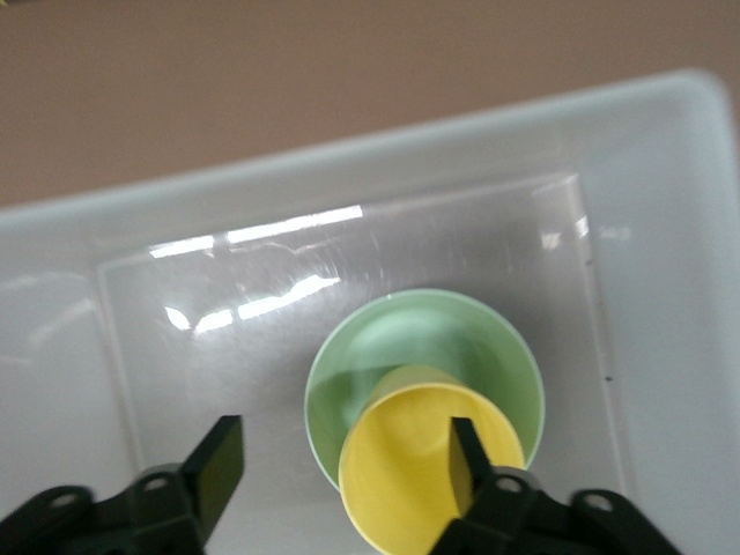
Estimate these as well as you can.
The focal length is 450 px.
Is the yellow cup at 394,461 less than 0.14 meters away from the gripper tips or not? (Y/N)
Y.

